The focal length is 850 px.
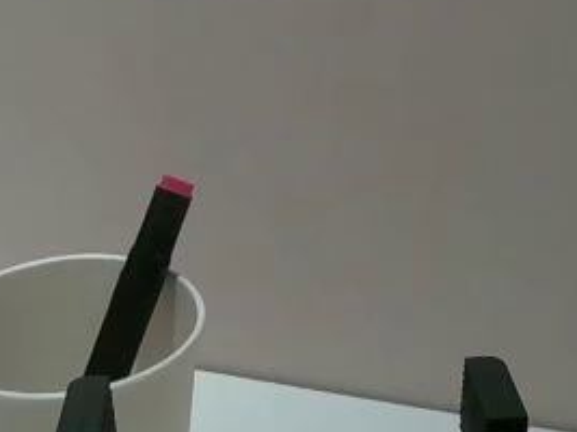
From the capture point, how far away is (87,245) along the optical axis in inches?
17.21

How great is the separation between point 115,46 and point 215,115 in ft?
0.183

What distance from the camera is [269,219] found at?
15.88 inches

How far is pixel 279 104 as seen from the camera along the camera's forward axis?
376 mm

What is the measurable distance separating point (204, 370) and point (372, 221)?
12.9 centimetres

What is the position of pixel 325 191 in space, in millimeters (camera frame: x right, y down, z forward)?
(17, -12, 389)

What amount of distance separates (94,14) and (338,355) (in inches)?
7.91

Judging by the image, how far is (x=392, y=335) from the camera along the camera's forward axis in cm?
41.4

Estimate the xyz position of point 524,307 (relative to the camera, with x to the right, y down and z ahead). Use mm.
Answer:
(106, 41, 390)

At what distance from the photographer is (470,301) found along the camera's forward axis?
0.395m

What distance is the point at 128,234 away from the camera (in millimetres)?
428

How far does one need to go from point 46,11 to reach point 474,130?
200mm

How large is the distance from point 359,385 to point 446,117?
0.147m

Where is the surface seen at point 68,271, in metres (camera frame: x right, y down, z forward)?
(-0.080, 0.020, 0.311)

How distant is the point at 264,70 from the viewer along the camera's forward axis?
370mm

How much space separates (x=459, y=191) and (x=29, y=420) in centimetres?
20.7

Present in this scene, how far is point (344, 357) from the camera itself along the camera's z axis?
0.426 metres

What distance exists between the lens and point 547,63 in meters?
0.337
